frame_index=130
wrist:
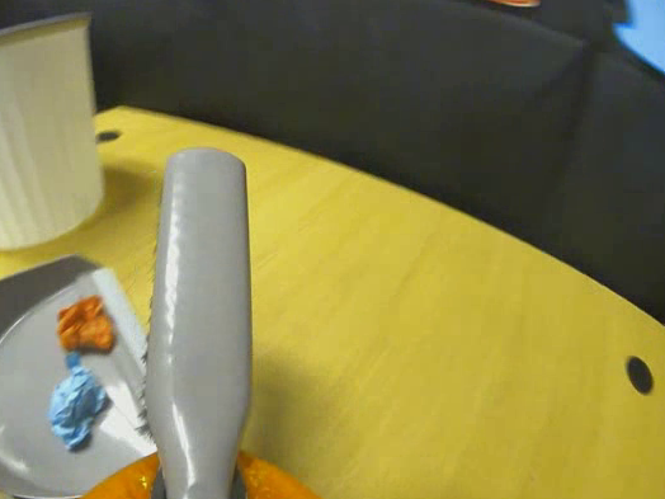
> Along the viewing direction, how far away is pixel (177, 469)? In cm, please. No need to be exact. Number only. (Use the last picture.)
9
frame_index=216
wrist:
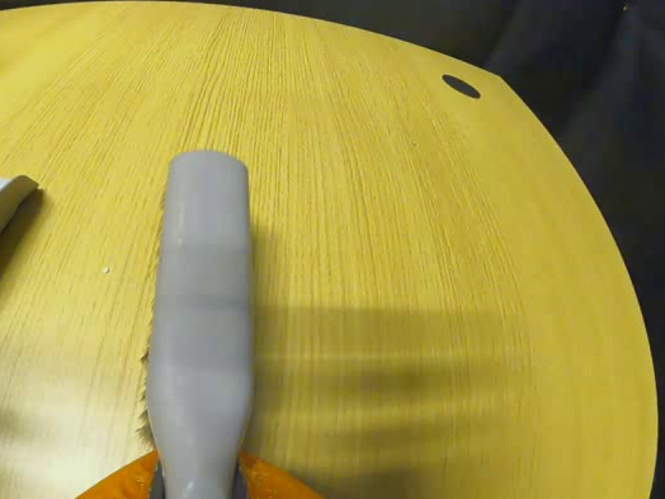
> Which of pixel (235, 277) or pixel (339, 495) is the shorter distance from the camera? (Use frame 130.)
pixel (235, 277)
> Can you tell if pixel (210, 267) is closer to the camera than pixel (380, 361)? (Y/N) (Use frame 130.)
Y
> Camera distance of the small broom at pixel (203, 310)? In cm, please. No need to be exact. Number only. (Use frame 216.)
12
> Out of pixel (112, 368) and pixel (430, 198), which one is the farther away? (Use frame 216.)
pixel (430, 198)
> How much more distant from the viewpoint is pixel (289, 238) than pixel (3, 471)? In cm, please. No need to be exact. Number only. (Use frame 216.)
12
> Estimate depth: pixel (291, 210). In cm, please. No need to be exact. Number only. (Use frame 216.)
23
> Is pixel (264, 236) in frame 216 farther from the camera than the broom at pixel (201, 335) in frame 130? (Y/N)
Y
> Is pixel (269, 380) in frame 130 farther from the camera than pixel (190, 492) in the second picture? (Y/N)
Y
